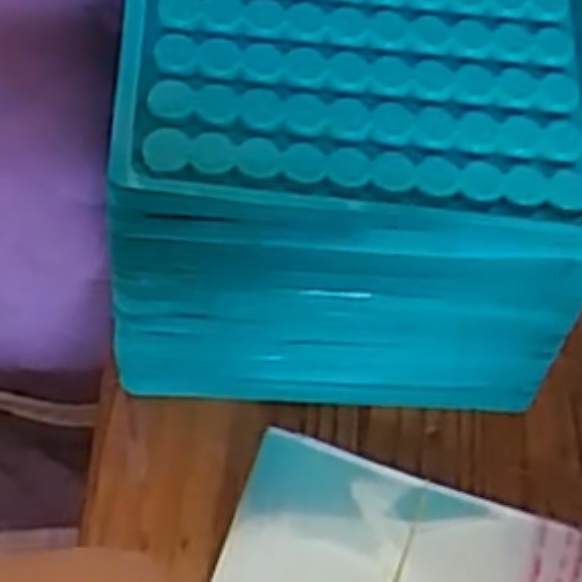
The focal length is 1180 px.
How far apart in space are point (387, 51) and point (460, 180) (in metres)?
0.043

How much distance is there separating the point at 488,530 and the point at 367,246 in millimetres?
106

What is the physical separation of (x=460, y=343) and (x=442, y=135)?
0.224 feet

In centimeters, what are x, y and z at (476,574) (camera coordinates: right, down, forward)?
(5.4, 8.3, 35.0)

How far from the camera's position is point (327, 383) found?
1.204 feet

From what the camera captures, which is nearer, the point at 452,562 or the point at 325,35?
the point at 325,35

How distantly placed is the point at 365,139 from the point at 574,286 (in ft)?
0.225

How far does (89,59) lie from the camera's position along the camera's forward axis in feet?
1.165

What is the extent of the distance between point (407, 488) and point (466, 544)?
0.024m

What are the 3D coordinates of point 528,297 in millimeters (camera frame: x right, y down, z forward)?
(64, 2, 321)

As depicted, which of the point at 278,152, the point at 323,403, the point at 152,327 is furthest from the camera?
the point at 323,403

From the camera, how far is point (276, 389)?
0.370 meters

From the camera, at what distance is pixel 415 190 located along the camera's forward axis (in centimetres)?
29.7

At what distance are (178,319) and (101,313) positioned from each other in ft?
0.369

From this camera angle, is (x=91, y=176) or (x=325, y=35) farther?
(x=91, y=176)

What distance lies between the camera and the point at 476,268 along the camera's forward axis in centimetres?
31.0

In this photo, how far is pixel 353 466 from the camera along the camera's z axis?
364mm

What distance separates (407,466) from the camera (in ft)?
1.199

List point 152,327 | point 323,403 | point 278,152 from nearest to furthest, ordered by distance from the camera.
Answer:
point 278,152 < point 152,327 < point 323,403

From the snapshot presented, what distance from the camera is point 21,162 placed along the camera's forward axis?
0.385 metres

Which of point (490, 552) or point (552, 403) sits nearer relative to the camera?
point (490, 552)

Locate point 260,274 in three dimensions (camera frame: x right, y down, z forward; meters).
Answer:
(-0.008, -0.004, 0.314)

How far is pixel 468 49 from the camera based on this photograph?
318 mm
